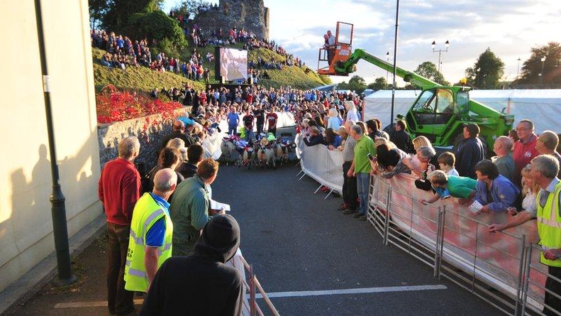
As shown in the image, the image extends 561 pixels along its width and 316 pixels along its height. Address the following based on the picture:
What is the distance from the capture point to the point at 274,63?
5760 centimetres

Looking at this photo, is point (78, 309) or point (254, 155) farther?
point (254, 155)

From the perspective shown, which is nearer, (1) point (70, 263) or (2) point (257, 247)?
(1) point (70, 263)

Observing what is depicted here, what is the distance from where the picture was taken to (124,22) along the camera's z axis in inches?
1779

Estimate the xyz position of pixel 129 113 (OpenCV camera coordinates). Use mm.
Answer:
(-4012, -1184, 11023)

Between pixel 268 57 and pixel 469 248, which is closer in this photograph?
pixel 469 248

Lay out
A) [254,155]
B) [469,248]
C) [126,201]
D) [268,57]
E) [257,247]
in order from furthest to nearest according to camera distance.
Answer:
[268,57]
[254,155]
[257,247]
[469,248]
[126,201]

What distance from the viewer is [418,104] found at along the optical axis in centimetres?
1639

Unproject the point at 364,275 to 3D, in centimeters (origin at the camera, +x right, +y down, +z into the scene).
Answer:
(121, 170, 598)

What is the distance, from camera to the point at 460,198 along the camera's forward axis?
223 inches

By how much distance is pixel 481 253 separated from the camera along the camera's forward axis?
17.5 feet

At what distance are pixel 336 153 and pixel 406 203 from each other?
11.6 feet

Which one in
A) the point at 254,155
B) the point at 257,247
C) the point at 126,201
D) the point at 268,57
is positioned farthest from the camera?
the point at 268,57

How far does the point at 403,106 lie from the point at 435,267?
19.0m

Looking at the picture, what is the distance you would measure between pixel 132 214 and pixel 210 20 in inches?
2901

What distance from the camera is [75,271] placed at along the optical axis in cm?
589

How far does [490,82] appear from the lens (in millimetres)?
66891

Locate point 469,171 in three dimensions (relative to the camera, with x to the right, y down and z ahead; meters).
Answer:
(3.65, 0.26, 8.11)

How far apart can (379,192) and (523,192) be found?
9.79ft

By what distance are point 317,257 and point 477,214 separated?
2.49 meters

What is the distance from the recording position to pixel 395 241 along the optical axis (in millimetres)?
7433

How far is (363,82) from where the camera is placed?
7252cm

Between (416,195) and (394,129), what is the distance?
12.8ft
